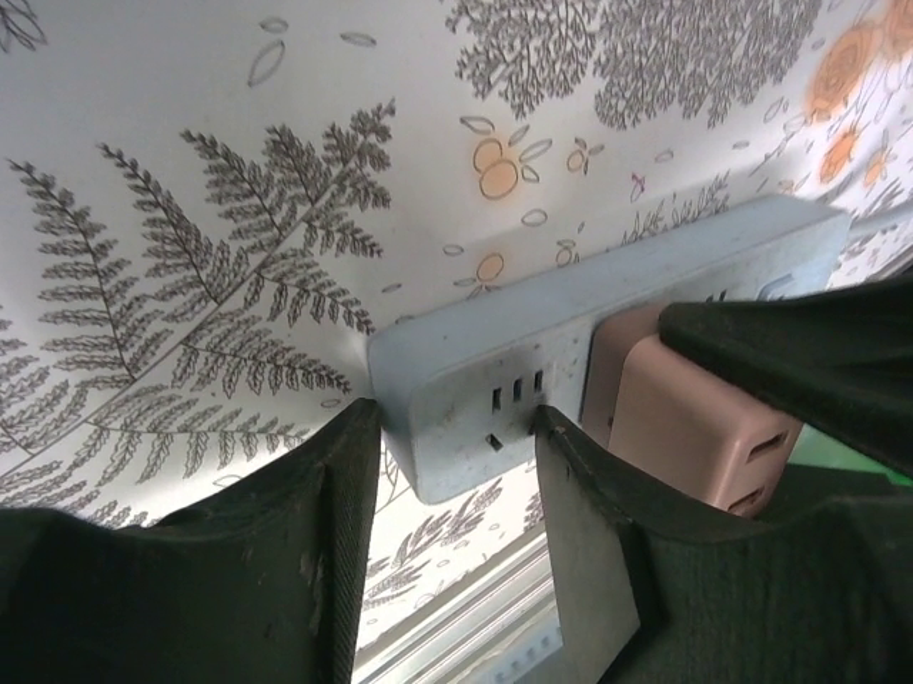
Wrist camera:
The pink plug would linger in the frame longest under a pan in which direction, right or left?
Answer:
Right.
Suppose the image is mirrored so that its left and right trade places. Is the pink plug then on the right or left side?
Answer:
Left.
